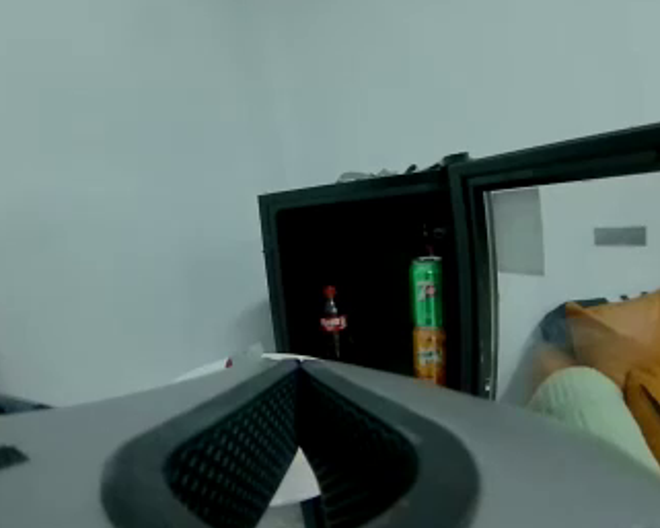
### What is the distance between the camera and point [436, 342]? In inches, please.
19.3 inches

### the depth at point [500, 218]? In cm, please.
37.6 centimetres

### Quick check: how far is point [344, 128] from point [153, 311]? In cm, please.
70.3 centimetres

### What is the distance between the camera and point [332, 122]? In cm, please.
84.0 centimetres

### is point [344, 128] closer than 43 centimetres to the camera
No

